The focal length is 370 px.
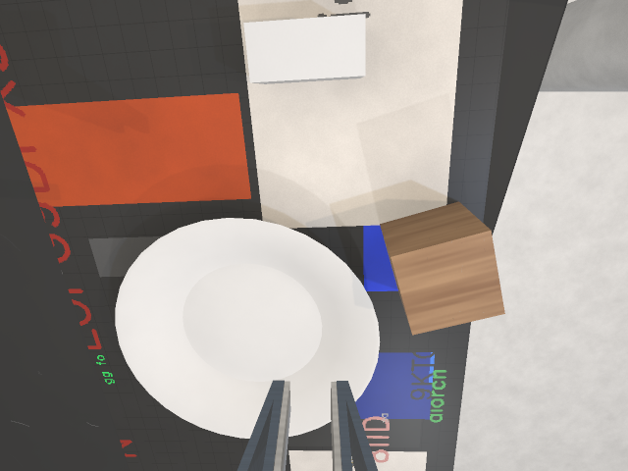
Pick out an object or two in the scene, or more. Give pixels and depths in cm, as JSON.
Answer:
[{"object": "cube", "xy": [444, 267], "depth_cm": 19.1}, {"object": "plate", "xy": [244, 324], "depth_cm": 26.7}, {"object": "block", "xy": [306, 49], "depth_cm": 16.7}]

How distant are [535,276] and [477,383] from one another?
389 mm

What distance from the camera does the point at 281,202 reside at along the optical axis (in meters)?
0.236

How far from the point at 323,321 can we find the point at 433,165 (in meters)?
0.129

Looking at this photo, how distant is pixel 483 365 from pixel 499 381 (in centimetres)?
8.3

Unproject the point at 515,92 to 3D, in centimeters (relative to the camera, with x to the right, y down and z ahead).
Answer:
(11.4, -8.0, 20.6)

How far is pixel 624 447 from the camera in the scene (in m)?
1.204

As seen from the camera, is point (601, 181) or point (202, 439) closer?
point (202, 439)

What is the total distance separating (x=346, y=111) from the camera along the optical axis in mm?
213

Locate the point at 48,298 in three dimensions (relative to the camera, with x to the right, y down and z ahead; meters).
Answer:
(-0.199, 0.048, 0.275)

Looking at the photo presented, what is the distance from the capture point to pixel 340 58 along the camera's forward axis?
0.549 feet

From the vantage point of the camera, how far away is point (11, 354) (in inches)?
11.69

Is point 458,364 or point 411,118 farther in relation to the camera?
point 458,364

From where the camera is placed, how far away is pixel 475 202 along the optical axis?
22.9cm

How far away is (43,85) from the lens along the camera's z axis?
0.713ft

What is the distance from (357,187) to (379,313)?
94 millimetres

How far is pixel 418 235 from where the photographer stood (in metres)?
0.204

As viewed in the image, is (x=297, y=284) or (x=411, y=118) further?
(x=297, y=284)
